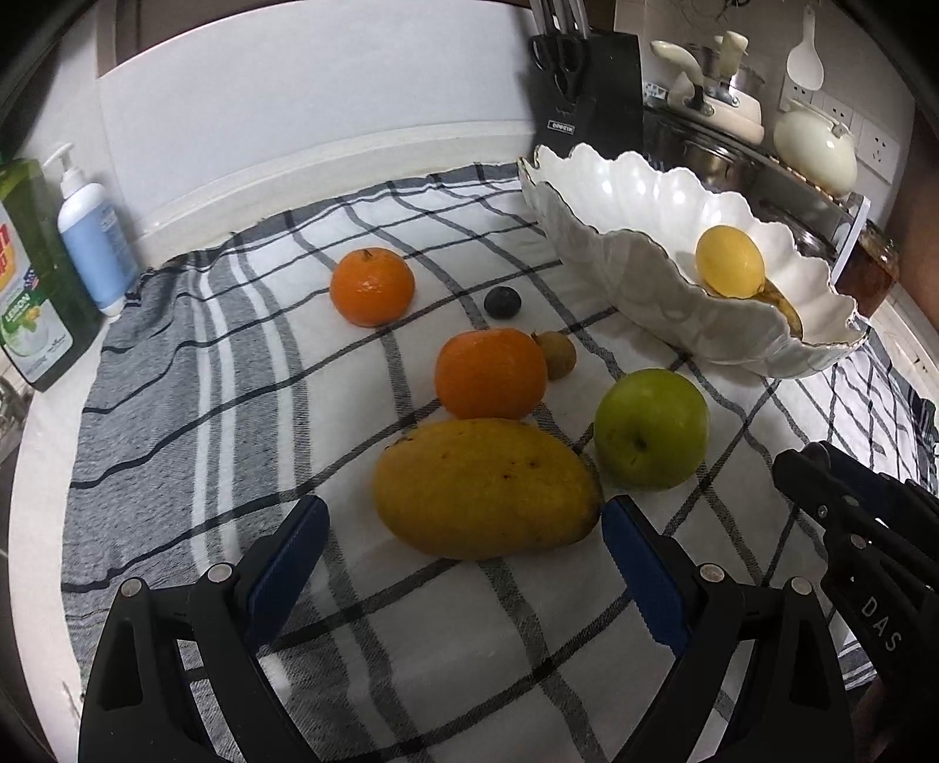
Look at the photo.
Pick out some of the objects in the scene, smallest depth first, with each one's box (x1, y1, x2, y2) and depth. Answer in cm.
yellow mango: [372, 418, 601, 560], 10.4 cm
green apple: [594, 368, 710, 490], 11.4 cm
small brown longan: [532, 332, 577, 381], 16.5 cm
yellow lemon: [695, 225, 765, 299], 19.5 cm
blueberry: [484, 286, 522, 320], 19.8 cm
white scalloped bowl: [519, 144, 866, 378], 28.0 cm

